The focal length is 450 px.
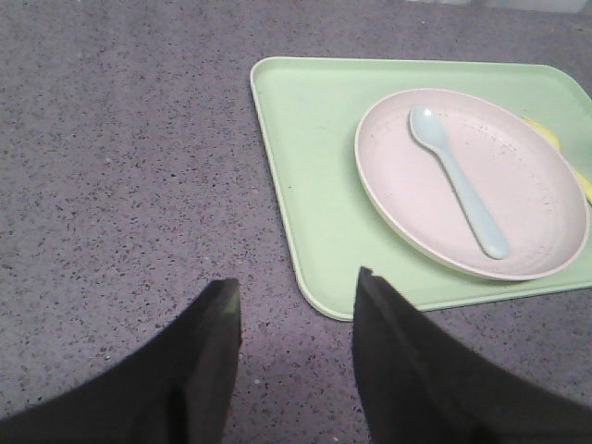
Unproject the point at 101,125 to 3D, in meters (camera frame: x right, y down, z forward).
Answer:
(-0.154, -0.060, 0.361)

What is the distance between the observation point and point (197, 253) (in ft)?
1.02

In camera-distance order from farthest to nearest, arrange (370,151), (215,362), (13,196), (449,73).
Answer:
(449,73) > (370,151) > (13,196) > (215,362)

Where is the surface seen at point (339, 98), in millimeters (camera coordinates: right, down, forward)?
(40, -99, 435)

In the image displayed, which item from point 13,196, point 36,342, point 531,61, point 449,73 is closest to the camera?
point 36,342

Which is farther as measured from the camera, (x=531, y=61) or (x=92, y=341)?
(x=531, y=61)

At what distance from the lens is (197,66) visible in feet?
1.40

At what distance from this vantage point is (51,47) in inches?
15.82

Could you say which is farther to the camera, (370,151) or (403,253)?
(370,151)

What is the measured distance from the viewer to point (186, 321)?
0.09 metres

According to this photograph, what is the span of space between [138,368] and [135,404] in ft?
0.04

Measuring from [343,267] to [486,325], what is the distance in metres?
0.11

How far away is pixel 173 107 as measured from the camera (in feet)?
1.27

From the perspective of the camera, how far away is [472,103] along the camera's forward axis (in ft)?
1.41

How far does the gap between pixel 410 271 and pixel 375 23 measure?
0.33 meters

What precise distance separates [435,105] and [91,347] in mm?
347

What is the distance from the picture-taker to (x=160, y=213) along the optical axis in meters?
0.32

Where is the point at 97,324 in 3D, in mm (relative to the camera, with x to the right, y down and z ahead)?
(-117, 72, 269)

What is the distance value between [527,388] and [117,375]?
0.207 feet

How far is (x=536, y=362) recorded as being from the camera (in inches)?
12.28

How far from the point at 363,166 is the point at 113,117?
205mm

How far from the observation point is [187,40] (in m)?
0.45
